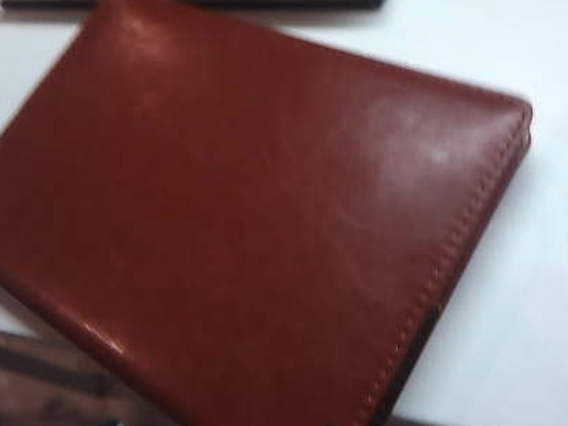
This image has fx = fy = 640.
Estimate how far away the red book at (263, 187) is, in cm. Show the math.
Actual span ≈ 14.5 cm
Edges: (119, 376), (363, 57)
Apparent span = √((363 - 119)² + (376 - 57)²) = 402 px
Depth = focal length · actual span / apparent span = 640 · 14.5 / 402 = 23.1 cm
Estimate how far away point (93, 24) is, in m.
0.318
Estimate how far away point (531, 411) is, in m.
0.188
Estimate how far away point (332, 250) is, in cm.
21.2
